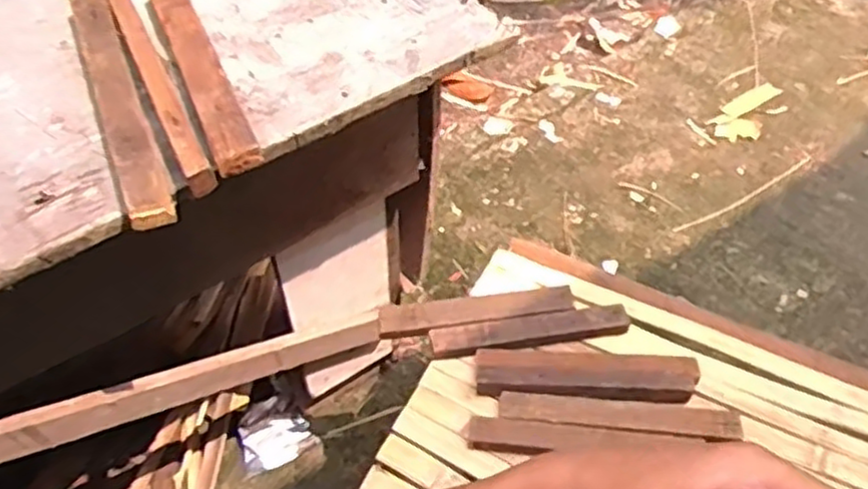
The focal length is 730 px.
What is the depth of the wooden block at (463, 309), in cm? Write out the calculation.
Opposite edges: (379, 323), (572, 299)
Physical size ≈ 24.4 cm
Apparent size = √((572 - 379)² + (323 - 299)²) = 194 px
Distance = focal length × physical size / apparent size = 730 × 24.4 / 194 = 91.8 cm
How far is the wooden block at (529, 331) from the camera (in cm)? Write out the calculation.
Opposite edges: (431, 346), (629, 316)
Physical size ≈ 24.1 cm
Apparent size = √((629 - 431)² + (346 - 316)²) = 200 px
Distance = focal length × physical size / apparent size = 730 × 24.1 / 200 = 88.0 cm
